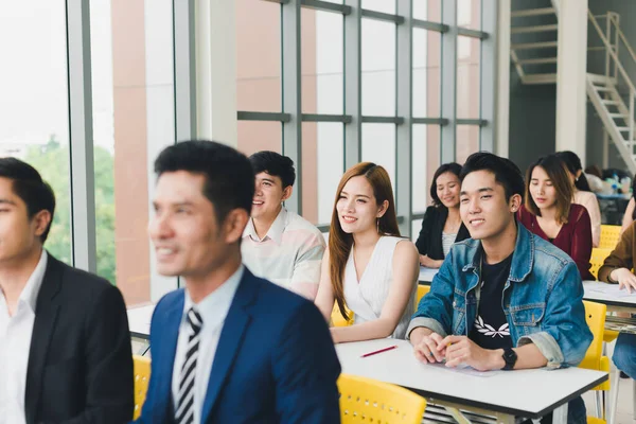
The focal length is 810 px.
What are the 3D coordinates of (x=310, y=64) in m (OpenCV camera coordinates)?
(-0.06, -1.14, 6.24)

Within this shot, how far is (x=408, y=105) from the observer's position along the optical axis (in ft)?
23.8

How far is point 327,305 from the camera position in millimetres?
3318

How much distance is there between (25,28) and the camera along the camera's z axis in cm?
416

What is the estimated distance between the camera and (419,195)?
7.74m

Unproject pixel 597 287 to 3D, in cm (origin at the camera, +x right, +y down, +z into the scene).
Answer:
(140, 38, 407)

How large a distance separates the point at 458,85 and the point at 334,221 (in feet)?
17.1

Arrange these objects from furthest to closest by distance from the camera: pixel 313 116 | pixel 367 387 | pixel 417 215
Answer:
pixel 417 215, pixel 313 116, pixel 367 387

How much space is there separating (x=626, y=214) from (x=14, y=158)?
5221 mm

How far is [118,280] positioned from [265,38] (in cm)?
207

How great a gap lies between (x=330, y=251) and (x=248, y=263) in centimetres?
60

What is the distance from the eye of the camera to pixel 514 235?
9.05 ft

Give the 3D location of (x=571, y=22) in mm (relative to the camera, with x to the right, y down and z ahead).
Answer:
(2770, -2065, 8852)

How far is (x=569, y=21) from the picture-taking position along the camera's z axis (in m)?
8.87

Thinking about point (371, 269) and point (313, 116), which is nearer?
point (371, 269)

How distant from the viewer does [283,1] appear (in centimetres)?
589

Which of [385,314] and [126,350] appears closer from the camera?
[126,350]

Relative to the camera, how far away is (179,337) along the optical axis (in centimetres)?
147

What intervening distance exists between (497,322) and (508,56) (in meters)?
6.34

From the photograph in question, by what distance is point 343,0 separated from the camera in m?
6.52

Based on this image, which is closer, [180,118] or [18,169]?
[18,169]

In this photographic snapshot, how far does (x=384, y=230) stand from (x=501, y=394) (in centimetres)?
119

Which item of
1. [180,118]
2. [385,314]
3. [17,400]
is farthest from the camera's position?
[180,118]
